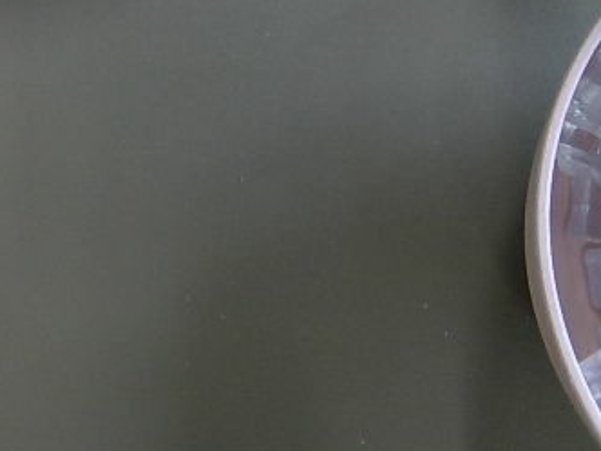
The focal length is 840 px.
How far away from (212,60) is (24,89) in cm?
7.7

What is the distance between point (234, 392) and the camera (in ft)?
1.03

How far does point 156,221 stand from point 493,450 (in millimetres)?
148

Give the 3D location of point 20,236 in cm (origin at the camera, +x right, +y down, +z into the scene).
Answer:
(-10.9, 0.4, 31.9)

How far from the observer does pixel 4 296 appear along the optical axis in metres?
0.32

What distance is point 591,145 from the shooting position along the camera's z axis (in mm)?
269

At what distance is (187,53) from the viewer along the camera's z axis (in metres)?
0.33

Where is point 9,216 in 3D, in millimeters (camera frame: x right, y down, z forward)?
(-114, -3, 320)

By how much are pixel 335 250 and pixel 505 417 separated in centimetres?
8.5

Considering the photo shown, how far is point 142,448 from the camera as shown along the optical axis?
313 millimetres

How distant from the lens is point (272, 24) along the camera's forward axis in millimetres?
329

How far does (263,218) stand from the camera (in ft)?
1.05

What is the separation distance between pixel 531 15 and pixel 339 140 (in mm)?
91

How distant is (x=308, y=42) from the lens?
32.9 centimetres

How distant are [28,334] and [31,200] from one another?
0.05 m

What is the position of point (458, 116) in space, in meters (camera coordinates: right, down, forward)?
(0.061, -0.042, 0.328)

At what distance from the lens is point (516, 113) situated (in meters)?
0.33

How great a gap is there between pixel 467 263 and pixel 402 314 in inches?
1.22
